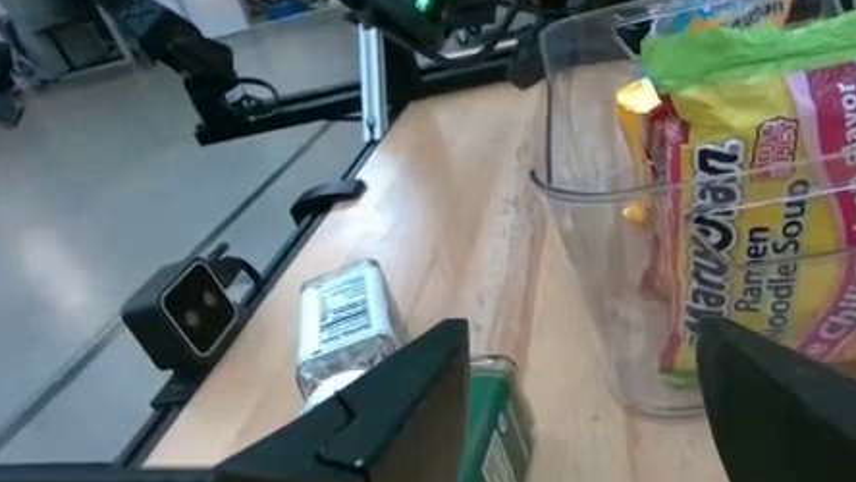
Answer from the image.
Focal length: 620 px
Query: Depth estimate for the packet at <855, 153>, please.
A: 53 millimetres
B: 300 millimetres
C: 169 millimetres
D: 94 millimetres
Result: C: 169 millimetres
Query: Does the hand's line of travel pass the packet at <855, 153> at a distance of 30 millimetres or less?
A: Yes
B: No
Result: B: No
